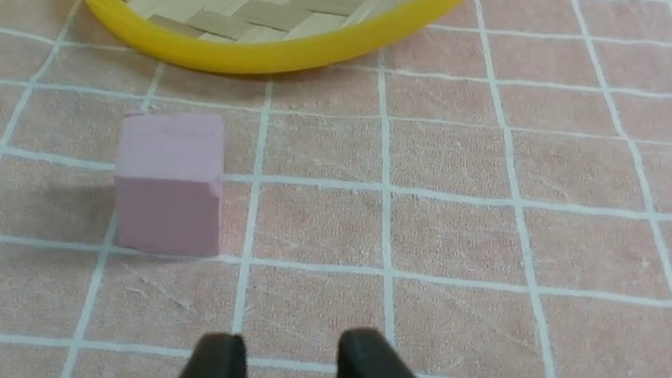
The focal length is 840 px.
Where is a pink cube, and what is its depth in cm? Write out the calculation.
Location: (168, 175)
Opposite edges: (164, 254), (171, 114)
Span in pixels = √((171 - 164)² + (254 - 114)²) = 140 px
True span ≈ 4.7 cm
Distance = focal length · true span / span in pixels = 840 · 4.7 / 140 = 28.2 cm
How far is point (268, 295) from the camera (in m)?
0.273
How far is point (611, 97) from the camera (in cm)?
36.0
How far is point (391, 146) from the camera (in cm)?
32.9
